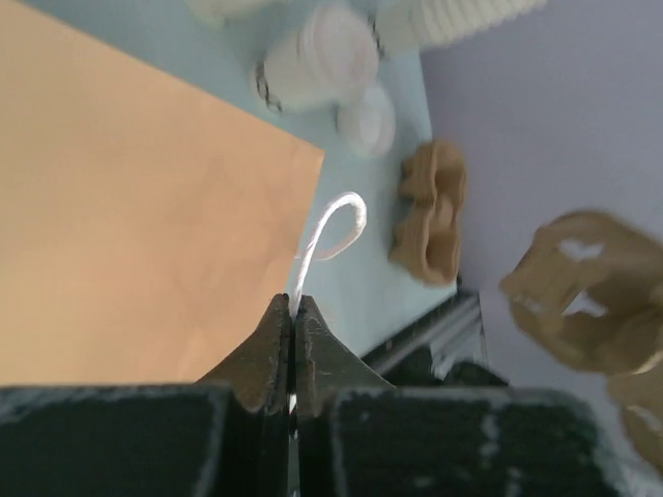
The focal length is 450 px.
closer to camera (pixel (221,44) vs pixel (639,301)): pixel (639,301)
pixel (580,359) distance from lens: 28.7 centimetres
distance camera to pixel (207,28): 44.3 centimetres
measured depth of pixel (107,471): 2.9 centimetres
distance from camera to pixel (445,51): 80.2 centimetres
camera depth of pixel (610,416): 77.8 centimetres
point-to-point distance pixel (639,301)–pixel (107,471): 32.2 centimetres
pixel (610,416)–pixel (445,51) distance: 68.7 centimetres
